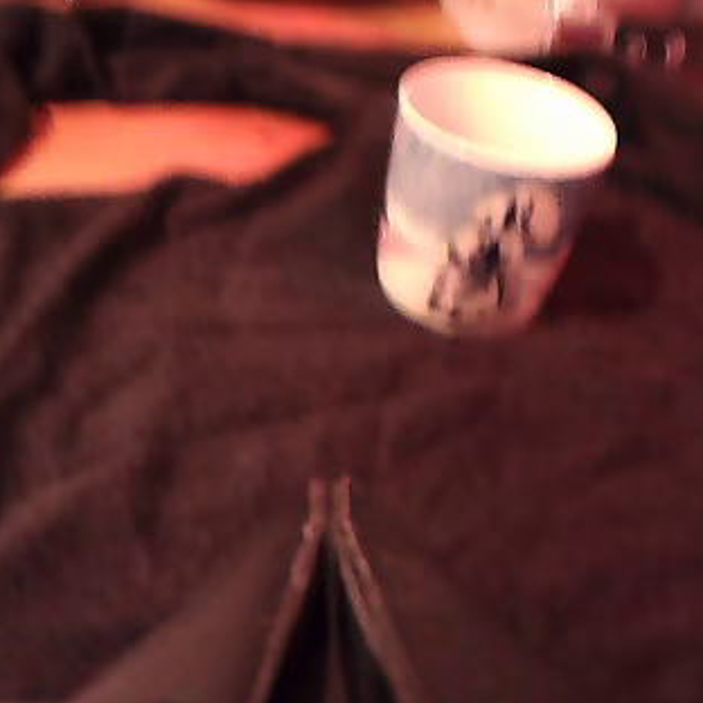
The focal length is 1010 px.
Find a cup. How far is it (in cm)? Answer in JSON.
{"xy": [487, 197], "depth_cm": 36.4}
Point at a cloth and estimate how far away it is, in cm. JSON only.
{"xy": [75, 415], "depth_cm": 33.3}
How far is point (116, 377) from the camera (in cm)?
35.0
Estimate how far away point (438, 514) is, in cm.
32.2
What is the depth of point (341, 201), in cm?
45.0
